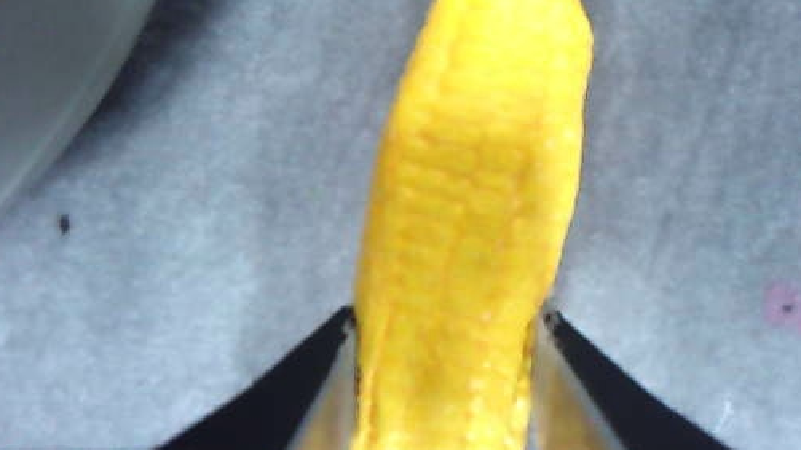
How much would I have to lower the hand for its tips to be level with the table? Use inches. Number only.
1.0

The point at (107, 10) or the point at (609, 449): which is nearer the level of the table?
point at (107, 10)

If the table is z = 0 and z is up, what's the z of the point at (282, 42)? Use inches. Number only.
0.0

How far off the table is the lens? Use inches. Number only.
6.2

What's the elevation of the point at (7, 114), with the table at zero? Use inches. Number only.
1.3

